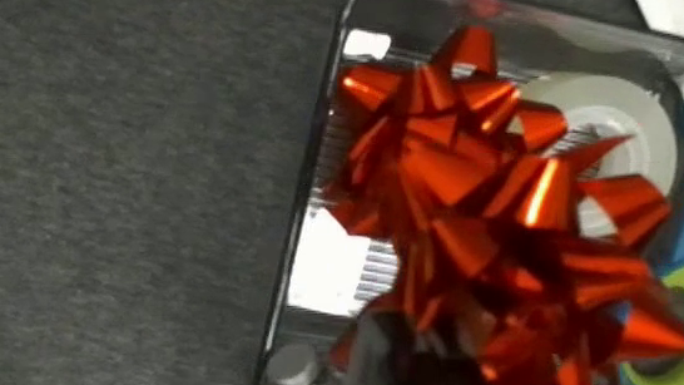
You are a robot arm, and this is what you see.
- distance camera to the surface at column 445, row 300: 16.3 centimetres.
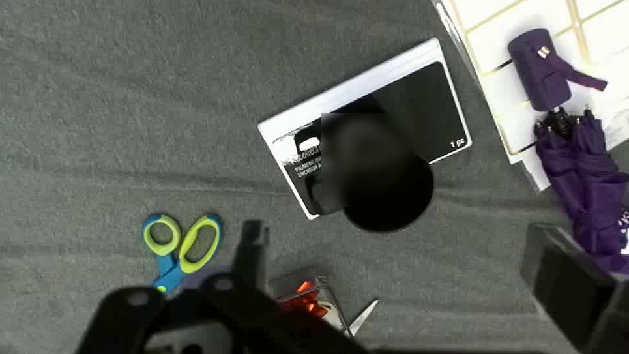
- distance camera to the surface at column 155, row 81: 46.9 centimetres.
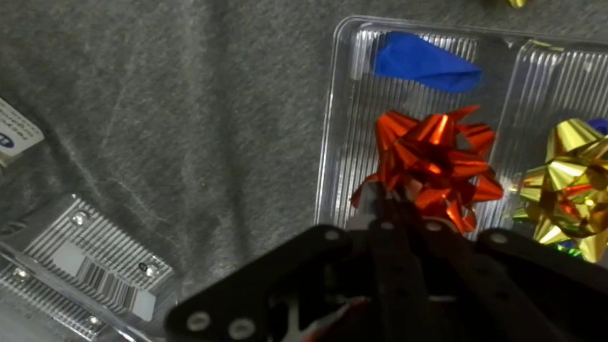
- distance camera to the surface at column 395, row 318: 7.7 centimetres.
